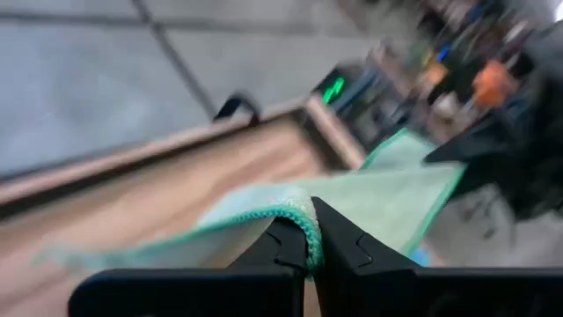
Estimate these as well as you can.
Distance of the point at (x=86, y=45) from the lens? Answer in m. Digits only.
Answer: 1.53
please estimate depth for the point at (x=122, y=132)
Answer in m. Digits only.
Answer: 1.39
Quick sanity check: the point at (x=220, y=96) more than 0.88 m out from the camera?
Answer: yes
